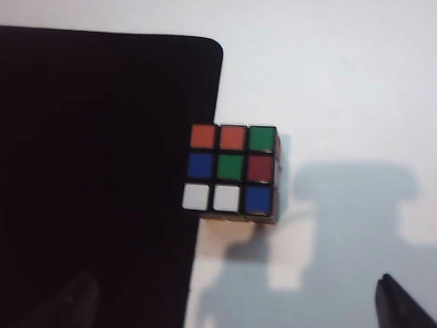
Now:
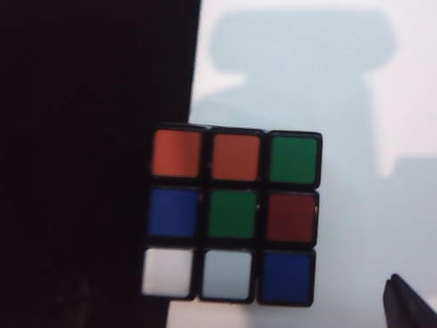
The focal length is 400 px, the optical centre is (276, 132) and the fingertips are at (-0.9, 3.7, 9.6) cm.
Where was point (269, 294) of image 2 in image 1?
[248, 208]
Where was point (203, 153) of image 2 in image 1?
[215, 136]
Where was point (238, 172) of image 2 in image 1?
[233, 145]
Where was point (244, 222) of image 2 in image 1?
[235, 170]
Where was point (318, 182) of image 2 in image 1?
[274, 151]
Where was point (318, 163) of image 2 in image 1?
[274, 141]
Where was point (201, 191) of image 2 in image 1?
[214, 155]
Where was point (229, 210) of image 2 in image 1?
[228, 164]
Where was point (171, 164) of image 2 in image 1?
[199, 141]
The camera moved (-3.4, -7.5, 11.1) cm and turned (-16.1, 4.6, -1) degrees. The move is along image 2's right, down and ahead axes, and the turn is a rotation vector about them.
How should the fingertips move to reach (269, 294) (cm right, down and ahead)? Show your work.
Match in image 1: (248, 208)
Lens distortion: small
With the camera's turn undone = (248, 208) rotated by (16.1, -4.6, 1) degrees = (216, 94)
Shift in y = 94 - 294 = -200 px
Pixels from centre = 94 - 132 = -38 px
Depth = (focal length * move down - pixels from centre * move ahead) / shift = (400 * (-7.5) - (-38) * 11.1) / (-200) = (-3000 - (-421.8)) / (-200) = -2578.2 / (-200) = 12.9 cm
Right of the camera = (x - centre x) * depth / focal length = (269 - 276) * 12.9 / 400 = -0.2 cm
Down from the camera = (y - centre y) * depth / focal length = (294 - 132) * 12.9 / 400 = 5.2 cm
From the fingertips = (right, down, depth) - fingertips = (-0.2, 5.2, 12.9) - (-0.9, 3.7, 9.6) = (0.7, 1.5, 3.3) cm
Is that point where the fingertips would close? no
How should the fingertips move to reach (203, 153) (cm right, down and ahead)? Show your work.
Match in image 1: (215, 136)
Lens distortion: small
With the camera's turn undone = (215, 136) rotated by (16.1, -4.6, 1) degrees = (179, 18)
Shift in y = 18 - 153 = -135 px
Pixels from centre = 18 - 132 = -114 px
Depth = (focal length * move down - pixels from centre * move ahead) / shift = (400 * (-7.5) - (-114) * 11.1) / (-135) = (-3000 - (-1265.4)) / (-135) = -1734.6 / (-135) = 12.8 cm
Right of the camera = (x - centre x) * depth / focal length = (203 - 276) * 12.8 / 400 = -2.3 cm
Down from the camera = (y - centre y) * depth / focal length = (153 - 132) * 12.8 / 400 = 0.7 cm
From the fingertips = (right, down, depth) - fingertips = (-2.3, 0.7, 12.8) - (-0.9, 3.7, 9.6) = (-1.4, -3.0, 3.2) cm
Is that point where the fingertips would close? no
